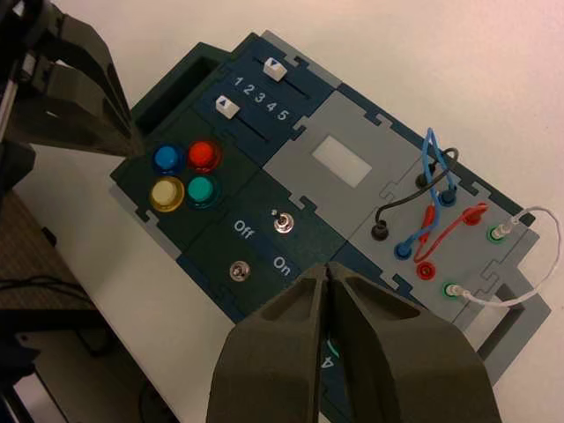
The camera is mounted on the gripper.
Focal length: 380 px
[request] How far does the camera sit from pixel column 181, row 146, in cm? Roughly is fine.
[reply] Roughly 35 centimeters from the viewpoint.
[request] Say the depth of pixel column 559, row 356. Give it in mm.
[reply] The depth is 315 millimeters.
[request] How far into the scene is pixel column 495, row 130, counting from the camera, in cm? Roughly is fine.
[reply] Depth: 38 centimeters.
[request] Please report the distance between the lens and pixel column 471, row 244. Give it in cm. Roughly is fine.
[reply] 28 centimeters from the camera.
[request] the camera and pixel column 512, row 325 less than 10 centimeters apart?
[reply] No.
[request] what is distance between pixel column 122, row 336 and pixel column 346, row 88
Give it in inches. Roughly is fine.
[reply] Just about 13 inches.
